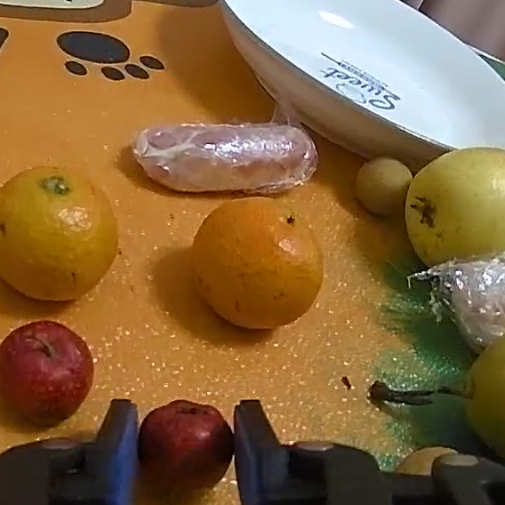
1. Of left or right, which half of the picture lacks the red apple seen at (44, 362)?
Right
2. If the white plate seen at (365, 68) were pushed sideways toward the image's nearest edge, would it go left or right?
Right
